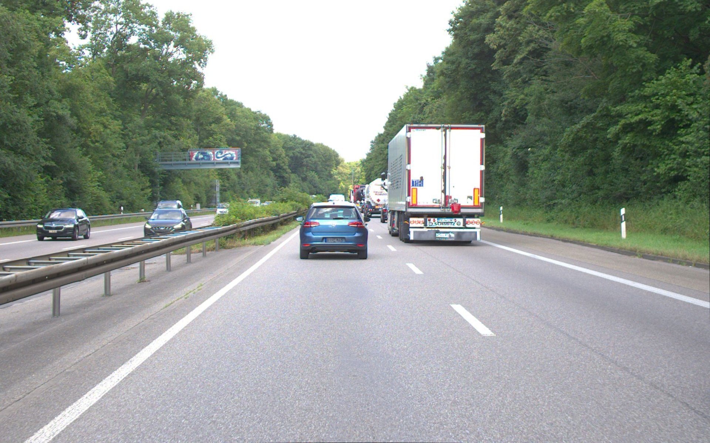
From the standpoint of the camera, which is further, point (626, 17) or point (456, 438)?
point (626, 17)

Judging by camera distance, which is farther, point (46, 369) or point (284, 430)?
point (46, 369)

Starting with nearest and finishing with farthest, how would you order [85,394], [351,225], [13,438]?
[13,438] → [85,394] → [351,225]

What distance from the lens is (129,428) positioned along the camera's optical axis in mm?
8405

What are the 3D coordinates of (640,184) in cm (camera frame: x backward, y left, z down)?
(-5178, -1176, -132)

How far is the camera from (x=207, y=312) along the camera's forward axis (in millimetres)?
16658

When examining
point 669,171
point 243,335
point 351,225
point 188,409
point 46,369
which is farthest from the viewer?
point 669,171

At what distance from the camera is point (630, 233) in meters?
44.2

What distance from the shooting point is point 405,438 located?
8155mm

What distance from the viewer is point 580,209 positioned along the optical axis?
58.9 m

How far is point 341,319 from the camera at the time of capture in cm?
1579

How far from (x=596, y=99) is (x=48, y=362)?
49860 mm

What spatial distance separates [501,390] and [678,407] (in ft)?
4.68

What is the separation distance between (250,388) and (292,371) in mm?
1072

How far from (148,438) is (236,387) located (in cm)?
216

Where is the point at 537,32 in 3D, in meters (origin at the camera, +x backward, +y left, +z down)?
(-76.00, -11.08, -11.00)

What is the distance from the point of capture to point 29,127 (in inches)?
2857

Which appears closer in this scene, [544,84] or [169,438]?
[169,438]

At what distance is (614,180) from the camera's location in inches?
2203

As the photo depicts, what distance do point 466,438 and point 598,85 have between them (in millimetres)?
44983

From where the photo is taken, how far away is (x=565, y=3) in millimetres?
50934

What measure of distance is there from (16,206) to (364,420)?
64693 millimetres

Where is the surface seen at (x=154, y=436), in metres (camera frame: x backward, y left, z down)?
(-8.25, 1.29, 1.42)
